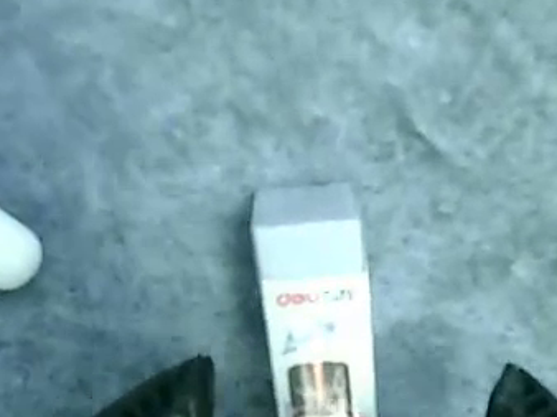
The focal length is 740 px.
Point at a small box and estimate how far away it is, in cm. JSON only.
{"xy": [317, 355], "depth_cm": 12.0}
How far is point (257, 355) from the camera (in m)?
0.141
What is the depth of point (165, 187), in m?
0.128
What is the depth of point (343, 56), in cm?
11.8
